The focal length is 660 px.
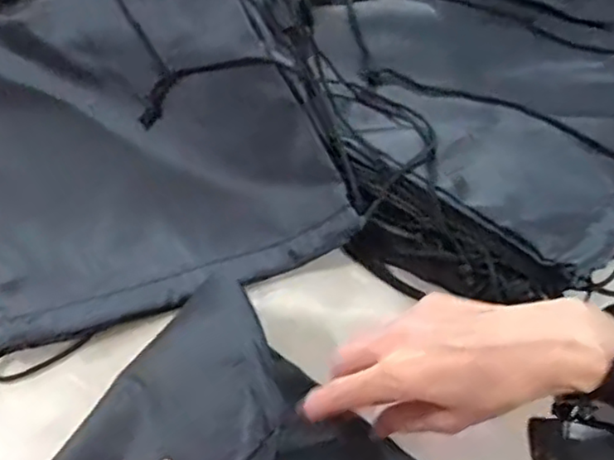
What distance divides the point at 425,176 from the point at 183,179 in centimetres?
19.0

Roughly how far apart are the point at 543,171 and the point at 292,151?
214 millimetres

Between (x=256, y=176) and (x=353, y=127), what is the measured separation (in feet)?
0.309

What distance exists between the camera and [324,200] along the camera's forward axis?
50.6 centimetres

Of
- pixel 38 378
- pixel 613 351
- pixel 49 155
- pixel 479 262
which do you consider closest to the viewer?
pixel 613 351

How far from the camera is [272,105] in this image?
0.539m

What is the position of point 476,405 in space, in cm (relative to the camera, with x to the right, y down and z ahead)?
(8.8, 9.2, 33.5)

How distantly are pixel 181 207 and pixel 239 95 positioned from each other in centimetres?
10.5

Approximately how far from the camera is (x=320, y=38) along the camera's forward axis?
60.4 cm

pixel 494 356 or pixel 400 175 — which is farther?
pixel 400 175

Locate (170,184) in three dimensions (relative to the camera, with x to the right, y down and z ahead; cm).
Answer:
(-10.6, -3.4, 52.9)

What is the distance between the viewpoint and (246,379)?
0.386 metres

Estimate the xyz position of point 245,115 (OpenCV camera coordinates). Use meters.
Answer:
(-0.048, -0.090, 0.544)

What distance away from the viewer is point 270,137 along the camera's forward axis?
53.4 cm

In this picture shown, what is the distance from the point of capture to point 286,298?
485mm

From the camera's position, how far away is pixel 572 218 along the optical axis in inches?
19.93

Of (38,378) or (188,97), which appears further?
(188,97)

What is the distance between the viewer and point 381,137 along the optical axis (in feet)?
1.802

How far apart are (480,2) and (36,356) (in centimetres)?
50.2

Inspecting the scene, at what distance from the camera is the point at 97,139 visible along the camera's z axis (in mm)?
554

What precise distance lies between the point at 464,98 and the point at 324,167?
0.593ft

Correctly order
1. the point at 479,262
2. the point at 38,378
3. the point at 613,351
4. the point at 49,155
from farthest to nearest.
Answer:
the point at 49,155
the point at 479,262
the point at 38,378
the point at 613,351

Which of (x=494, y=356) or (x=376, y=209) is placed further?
(x=376, y=209)
